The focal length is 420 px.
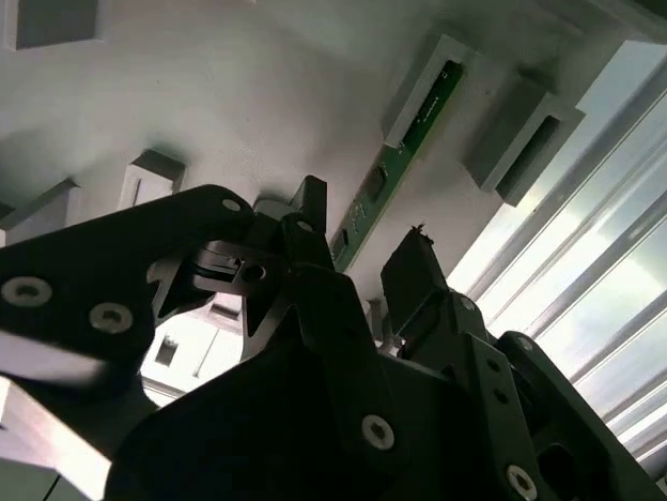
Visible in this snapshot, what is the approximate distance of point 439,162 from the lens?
0.525ft

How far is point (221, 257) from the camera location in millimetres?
102

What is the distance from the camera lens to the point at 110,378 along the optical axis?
6.2 centimetres

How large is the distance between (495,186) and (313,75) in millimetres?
73

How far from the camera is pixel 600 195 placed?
173mm

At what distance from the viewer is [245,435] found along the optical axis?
62 millimetres

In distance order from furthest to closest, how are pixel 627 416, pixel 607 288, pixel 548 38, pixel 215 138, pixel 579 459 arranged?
pixel 627 416 → pixel 607 288 → pixel 215 138 → pixel 548 38 → pixel 579 459

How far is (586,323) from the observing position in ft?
0.686

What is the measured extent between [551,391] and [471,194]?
86 mm

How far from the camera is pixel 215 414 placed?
63mm

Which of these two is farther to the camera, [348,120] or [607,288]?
[607,288]

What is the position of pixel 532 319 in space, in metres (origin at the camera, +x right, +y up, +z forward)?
(0.099, -0.034, 0.209)

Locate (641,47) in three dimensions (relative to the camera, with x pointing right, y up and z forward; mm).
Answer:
(106, 70, 144)

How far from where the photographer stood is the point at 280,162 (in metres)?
0.163

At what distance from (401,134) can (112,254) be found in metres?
0.093

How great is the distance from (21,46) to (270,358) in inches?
4.36

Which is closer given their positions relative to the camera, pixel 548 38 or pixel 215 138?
pixel 548 38

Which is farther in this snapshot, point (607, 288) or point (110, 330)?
point (607, 288)

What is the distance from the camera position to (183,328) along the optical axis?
22.3cm

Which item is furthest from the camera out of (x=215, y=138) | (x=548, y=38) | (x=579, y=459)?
(x=215, y=138)

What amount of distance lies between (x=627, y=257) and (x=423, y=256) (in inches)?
4.54

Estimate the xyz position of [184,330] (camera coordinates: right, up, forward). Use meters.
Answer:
(-0.079, -0.042, 0.224)

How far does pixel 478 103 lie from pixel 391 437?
124mm
